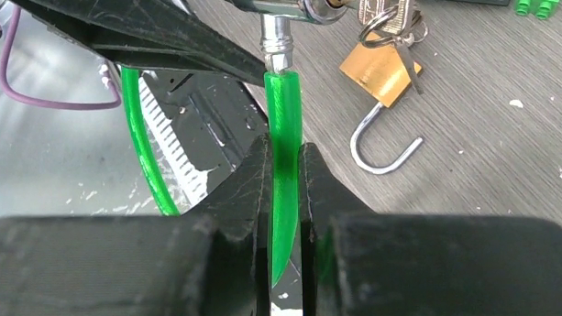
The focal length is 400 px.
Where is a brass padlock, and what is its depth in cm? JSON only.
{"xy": [370, 66], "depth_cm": 38.2}
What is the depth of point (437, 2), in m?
0.39
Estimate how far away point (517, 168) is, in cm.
33.2
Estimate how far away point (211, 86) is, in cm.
47.1
